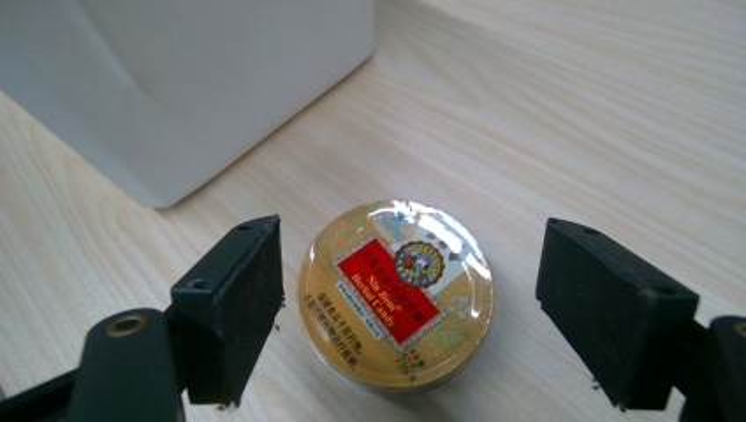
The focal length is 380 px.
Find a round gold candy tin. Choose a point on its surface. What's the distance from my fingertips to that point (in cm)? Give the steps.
Where the fingertips would meet: at (402, 233), depth ~ 11.2 cm
Round gold candy tin: at (394, 287), depth ~ 13.4 cm
Forward = object depth - fingertip depth = 13.4 - 11.2 = 2.2 cm
Right of the fingertips ~ -0.1 cm
Down from the fingertips ~ 2.0 cm
Straight-line distance = sqrt(forward**2 + right**2 + down**2) = sqrt(2.2**2 + (-0.1)**2 + 2.0**2) = 3.0 cm
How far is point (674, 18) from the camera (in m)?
0.241
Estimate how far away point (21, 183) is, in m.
0.197
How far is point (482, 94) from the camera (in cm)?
21.5
